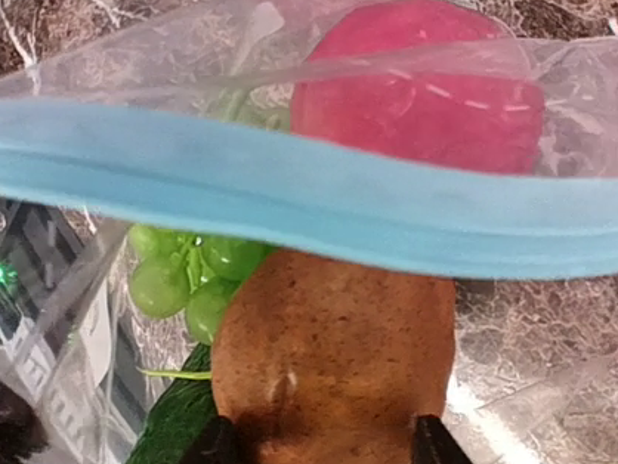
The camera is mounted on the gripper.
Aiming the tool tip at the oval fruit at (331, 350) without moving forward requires 0.1 centimeters to the right and 1.9 centimeters up.
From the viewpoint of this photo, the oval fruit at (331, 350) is 9.2 centimeters away.
